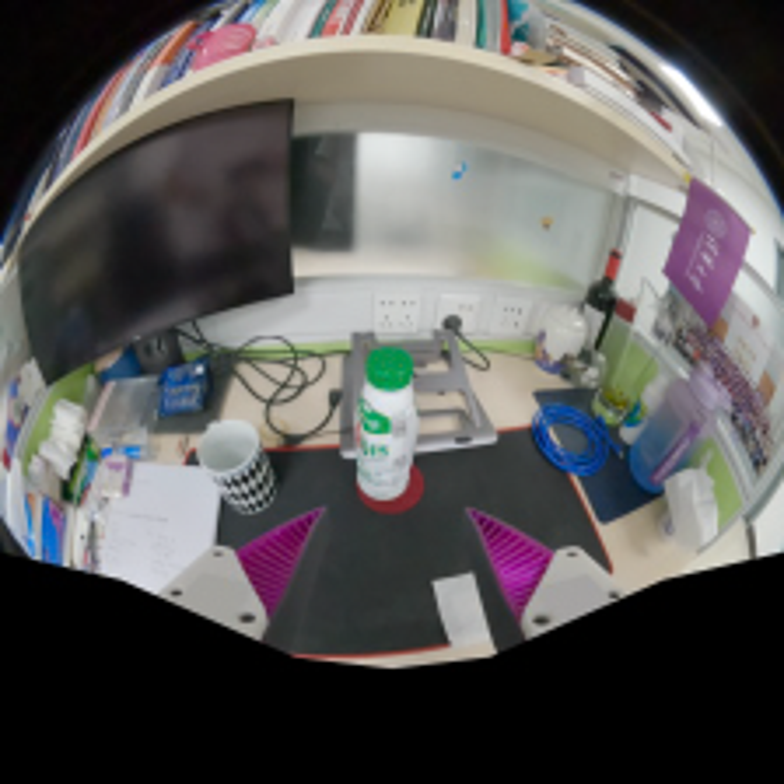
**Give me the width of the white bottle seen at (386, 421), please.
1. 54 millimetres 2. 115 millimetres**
1

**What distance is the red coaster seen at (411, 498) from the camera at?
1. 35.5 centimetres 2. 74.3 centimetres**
1

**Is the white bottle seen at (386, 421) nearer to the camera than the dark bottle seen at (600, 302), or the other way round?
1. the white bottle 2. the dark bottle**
1

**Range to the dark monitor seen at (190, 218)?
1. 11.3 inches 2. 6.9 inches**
1

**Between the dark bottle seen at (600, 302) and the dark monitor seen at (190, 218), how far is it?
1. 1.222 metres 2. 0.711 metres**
2

